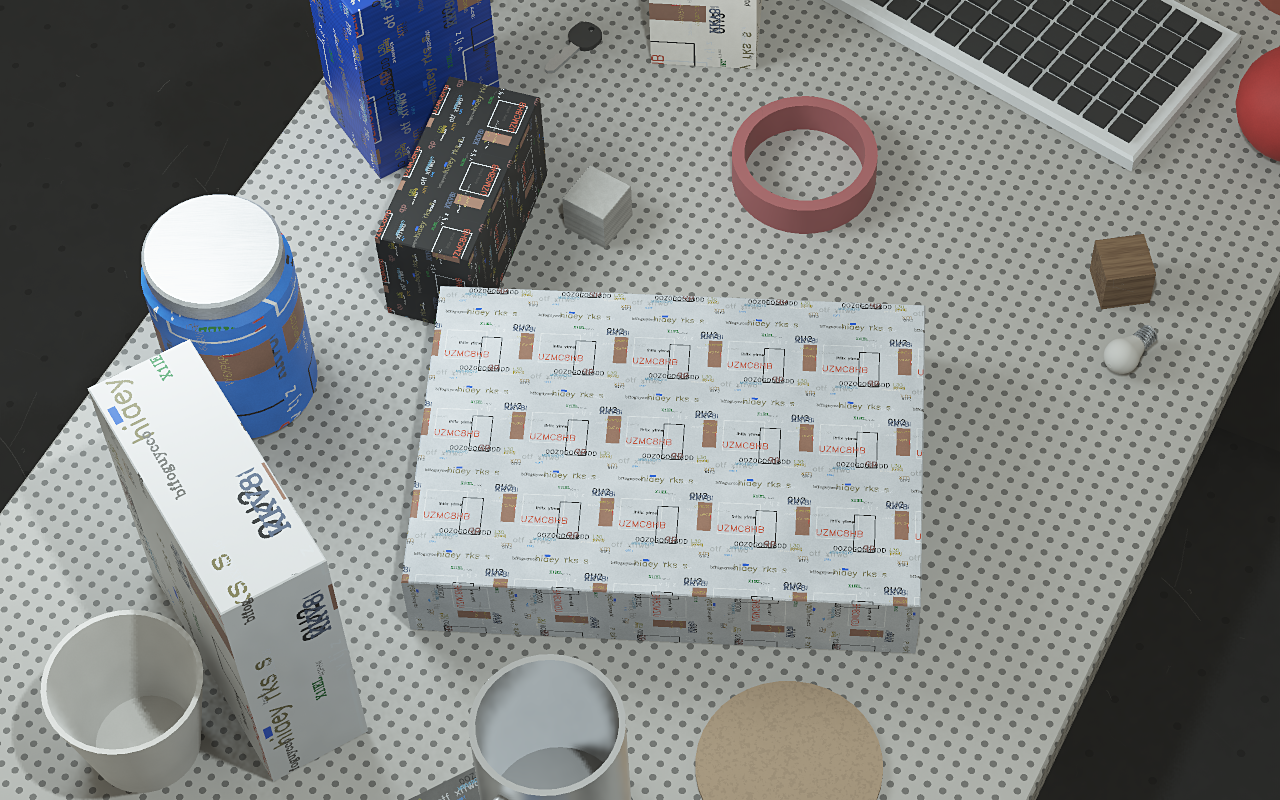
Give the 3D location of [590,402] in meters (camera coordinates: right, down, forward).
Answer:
(-0.029, 0.001, 1.609)

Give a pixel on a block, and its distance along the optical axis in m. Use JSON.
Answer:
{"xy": [597, 206], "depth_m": 1.719}

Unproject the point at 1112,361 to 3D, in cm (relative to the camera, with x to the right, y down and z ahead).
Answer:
(28.3, -2.3, 166.3)

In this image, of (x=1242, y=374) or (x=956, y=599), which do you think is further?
(x=1242, y=374)

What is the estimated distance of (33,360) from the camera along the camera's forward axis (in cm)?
258.4

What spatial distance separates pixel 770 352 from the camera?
1625 millimetres

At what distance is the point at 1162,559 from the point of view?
7.986 feet

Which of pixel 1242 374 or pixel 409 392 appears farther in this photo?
pixel 1242 374

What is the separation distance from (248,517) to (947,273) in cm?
51.6

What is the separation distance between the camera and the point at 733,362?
5.321 ft

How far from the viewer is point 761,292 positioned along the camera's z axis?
1.717m

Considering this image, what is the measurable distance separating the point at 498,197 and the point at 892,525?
31.7 cm

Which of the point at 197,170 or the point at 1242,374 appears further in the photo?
the point at 197,170

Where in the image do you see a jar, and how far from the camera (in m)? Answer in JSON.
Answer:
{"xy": [233, 305], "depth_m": 1.556}

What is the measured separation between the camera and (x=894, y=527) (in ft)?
5.111

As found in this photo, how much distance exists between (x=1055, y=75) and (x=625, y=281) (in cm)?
31.4

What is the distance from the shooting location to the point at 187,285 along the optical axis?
1561 millimetres

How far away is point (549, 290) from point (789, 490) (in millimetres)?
199

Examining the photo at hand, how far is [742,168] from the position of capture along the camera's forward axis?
5.710ft
